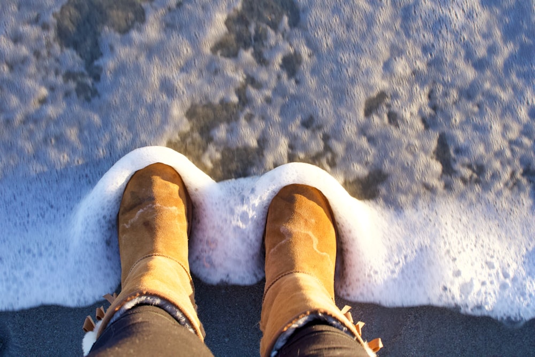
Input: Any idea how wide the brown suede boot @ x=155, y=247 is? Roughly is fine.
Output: 10 centimeters
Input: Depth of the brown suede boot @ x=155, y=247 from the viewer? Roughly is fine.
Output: 71 centimeters
